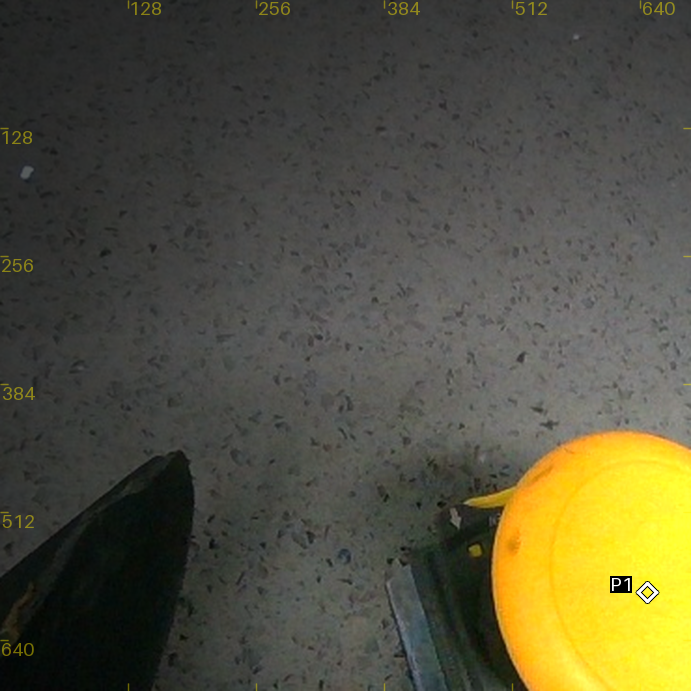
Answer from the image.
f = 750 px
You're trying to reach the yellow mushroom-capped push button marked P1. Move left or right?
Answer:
Right.
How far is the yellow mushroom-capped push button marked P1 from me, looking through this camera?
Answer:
8.3 cm.
